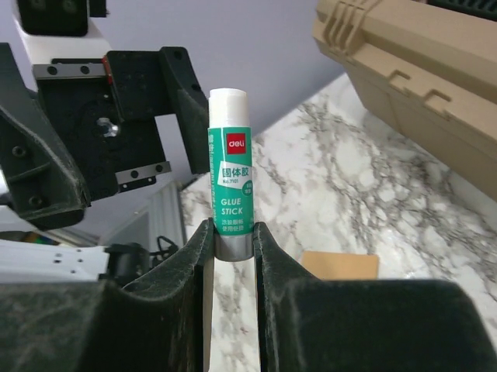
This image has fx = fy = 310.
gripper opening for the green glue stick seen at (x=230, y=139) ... 1.8 cm
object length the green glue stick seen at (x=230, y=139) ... 7.6 cm
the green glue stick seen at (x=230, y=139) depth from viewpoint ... 13.0 cm
